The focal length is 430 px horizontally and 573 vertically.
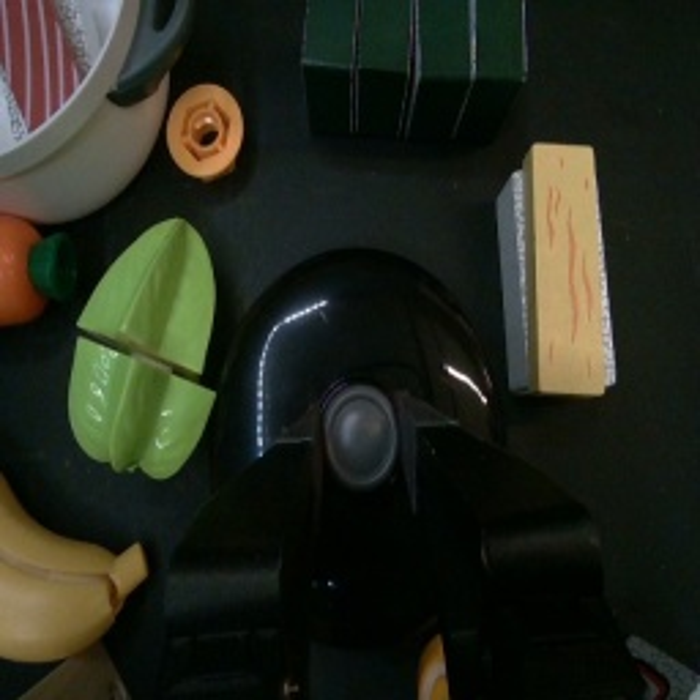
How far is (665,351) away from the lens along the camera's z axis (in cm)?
19.5

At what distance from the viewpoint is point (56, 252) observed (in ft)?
0.554

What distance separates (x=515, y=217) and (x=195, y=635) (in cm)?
16.5

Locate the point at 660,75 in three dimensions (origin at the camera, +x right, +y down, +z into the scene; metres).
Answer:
(0.153, -0.103, 0.210)

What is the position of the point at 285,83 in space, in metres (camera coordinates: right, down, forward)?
(-0.032, -0.098, 0.206)

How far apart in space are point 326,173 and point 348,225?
2.2 cm

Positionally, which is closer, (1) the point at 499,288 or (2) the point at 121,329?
(2) the point at 121,329

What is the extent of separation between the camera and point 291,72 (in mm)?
206

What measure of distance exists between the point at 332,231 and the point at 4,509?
15.7 cm

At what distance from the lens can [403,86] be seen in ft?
0.572

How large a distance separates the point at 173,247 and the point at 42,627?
0.379ft

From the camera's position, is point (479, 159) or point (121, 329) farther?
point (479, 159)

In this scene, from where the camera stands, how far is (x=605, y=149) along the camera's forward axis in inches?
8.09

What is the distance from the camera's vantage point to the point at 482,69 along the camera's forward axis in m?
0.170

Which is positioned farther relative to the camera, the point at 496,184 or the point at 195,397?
the point at 496,184

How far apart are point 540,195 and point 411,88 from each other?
0.062m

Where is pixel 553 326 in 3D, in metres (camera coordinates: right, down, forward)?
(0.078, -0.008, 0.165)

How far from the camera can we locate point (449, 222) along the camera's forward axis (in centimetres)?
20.0

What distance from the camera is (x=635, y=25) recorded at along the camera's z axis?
0.213 metres

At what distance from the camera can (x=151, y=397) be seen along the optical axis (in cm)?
16.0
